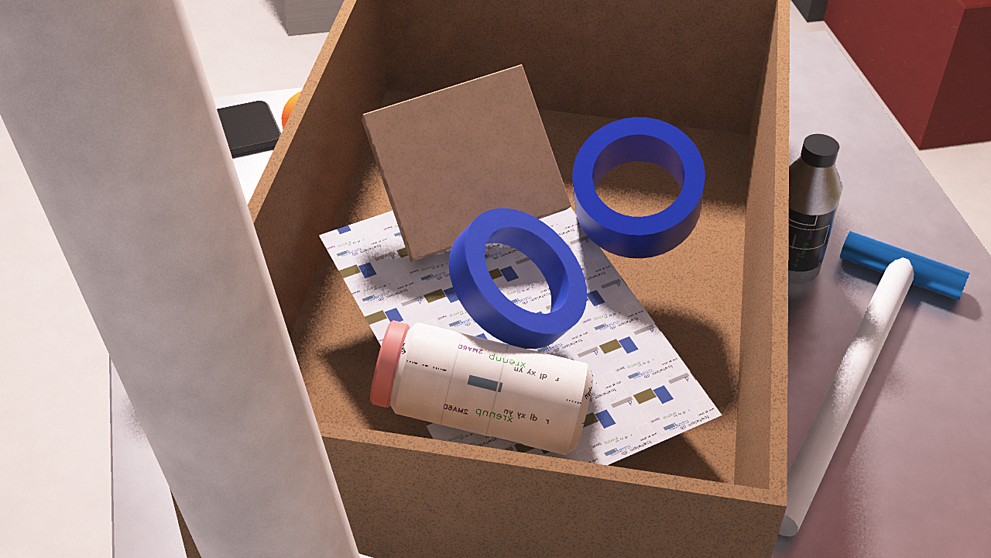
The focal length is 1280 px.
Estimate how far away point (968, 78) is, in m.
2.688
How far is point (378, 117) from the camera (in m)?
1.047
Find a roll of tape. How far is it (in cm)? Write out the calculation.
Pixel: (491, 299)
Opposite edges: (466, 228), (568, 329)
Size in pixels = √((568 − 466)² + (329 − 228)²) = 144 px
Physical size ≈ 10.7 cm
Distance from the camera = focal length × physical size ÷ size in pixels = 1280 × 10.7 ÷ 144 = 95.1 cm
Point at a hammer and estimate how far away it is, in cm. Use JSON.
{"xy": [860, 358], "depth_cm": 105.9}
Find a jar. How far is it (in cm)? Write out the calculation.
Pixel: (482, 386)
Opposite edges: (377, 360), (586, 411)
Size in pixels = √((586 − 377)² + (411 − 360)²) = 215 px
Physical size ≈ 15.3 cm
Distance from the camera = focal length × physical size ÷ size in pixels = 1280 × 15.3 ÷ 215 = 91.1 cm
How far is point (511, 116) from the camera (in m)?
1.063
